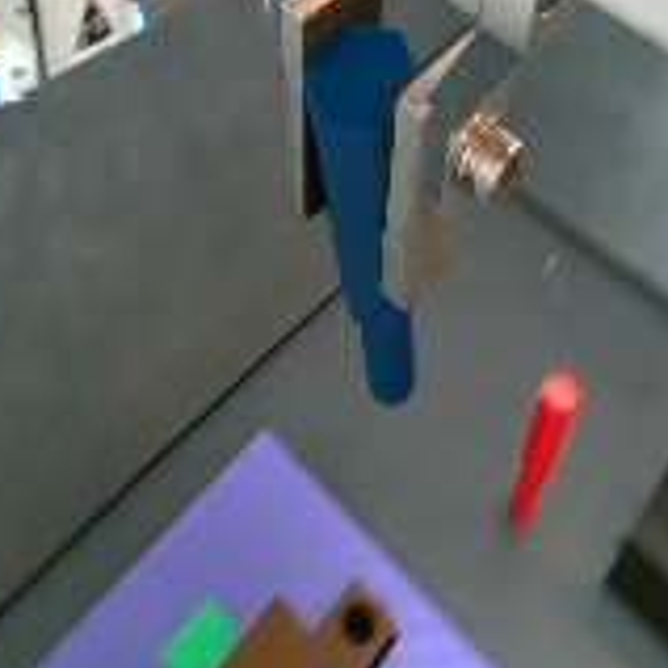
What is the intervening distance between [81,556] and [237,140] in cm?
26.0

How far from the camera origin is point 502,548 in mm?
455

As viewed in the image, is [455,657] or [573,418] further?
[573,418]

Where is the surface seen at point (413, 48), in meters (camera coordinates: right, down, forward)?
(0.077, -0.206, 0.638)

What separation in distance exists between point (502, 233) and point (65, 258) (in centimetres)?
39.6

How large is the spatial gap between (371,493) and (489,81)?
0.39m

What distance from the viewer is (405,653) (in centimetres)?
35.8

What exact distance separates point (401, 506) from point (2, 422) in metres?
0.27

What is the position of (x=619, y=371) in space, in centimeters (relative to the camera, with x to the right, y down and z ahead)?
(23.9, 2.4, 54.9)

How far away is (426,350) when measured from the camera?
0.55 meters

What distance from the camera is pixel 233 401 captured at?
20.17 inches

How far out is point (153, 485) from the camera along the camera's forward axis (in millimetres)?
468

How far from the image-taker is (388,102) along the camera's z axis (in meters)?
0.12

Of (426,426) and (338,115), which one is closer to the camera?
(338,115)

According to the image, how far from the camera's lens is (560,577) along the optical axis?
446mm

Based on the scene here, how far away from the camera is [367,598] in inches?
14.28

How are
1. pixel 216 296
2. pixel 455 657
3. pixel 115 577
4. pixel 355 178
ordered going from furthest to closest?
pixel 216 296, pixel 115 577, pixel 455 657, pixel 355 178

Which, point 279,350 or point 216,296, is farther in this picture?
point 279,350

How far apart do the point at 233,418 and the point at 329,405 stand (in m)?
0.07

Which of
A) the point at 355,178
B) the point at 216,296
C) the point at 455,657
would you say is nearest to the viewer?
the point at 355,178

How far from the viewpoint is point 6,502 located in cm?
41.3

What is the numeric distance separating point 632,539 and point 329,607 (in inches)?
7.67

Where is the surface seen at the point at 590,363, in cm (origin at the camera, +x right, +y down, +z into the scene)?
(21.5, 1.9, 55.3)
